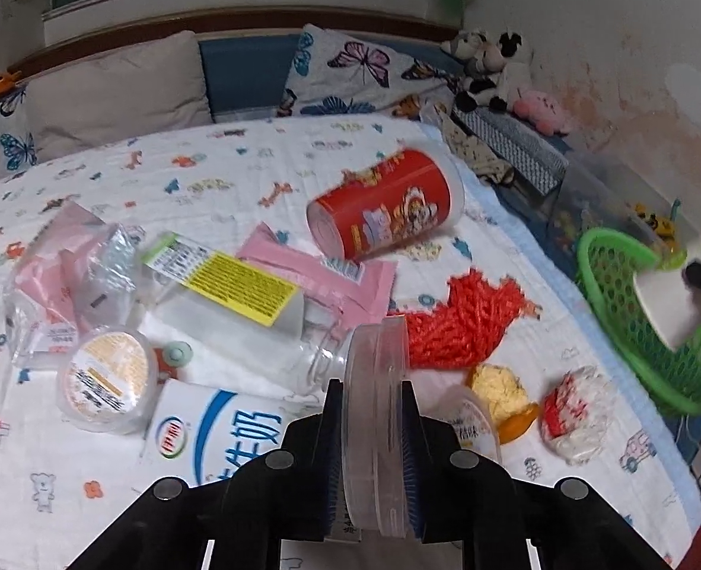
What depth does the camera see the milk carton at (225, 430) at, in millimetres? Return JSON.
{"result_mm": 155}
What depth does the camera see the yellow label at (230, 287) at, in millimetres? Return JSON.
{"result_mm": 199}
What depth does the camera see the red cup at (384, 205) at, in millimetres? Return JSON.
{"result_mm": 274}
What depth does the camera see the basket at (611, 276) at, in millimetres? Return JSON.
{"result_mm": 426}
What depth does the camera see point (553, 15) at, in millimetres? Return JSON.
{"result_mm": 915}
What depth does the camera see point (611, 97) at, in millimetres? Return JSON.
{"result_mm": 827}
